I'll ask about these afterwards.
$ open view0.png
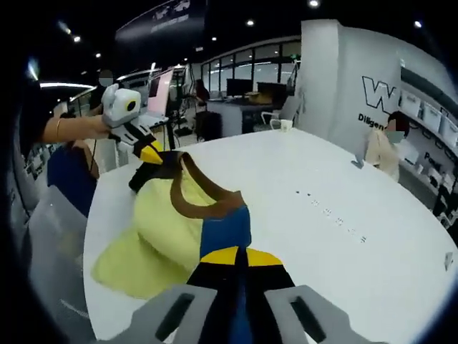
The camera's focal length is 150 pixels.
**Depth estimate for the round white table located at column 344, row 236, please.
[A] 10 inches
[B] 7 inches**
[B] 7 inches

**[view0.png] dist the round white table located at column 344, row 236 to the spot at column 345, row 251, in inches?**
1 inch

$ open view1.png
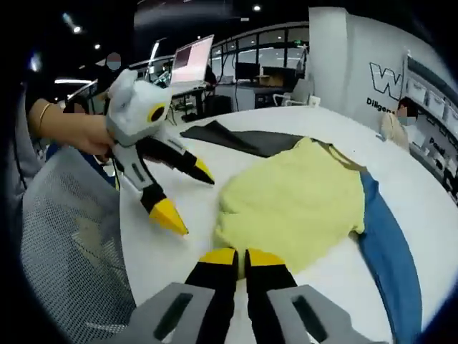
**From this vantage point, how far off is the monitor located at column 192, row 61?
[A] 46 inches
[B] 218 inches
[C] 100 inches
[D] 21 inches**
[D] 21 inches

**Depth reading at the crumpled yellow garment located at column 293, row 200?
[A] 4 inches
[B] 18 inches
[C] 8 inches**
[C] 8 inches

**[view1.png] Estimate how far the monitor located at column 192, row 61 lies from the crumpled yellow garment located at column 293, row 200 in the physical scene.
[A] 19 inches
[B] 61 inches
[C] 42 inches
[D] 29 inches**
[D] 29 inches

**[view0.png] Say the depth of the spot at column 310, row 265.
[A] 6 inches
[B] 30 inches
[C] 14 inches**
[A] 6 inches

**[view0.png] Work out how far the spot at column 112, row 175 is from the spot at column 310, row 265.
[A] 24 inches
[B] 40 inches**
[A] 24 inches

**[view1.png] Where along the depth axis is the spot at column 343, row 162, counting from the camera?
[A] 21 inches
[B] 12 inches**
[B] 12 inches

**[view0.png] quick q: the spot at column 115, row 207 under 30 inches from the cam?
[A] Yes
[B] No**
[A] Yes

